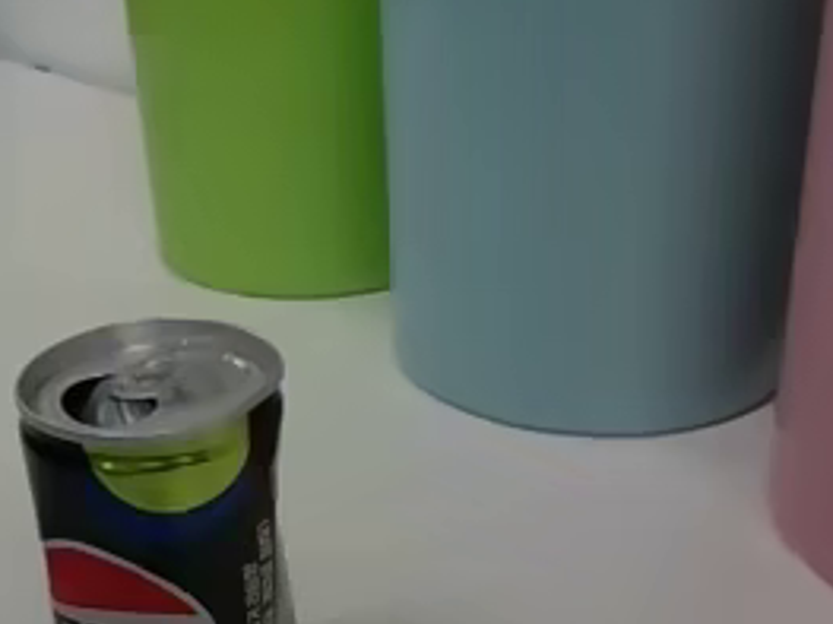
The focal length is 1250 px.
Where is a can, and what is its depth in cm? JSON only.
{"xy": [150, 479], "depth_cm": 22.7}
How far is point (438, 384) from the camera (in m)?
0.45
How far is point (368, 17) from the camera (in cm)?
47.7
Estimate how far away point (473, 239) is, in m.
0.41
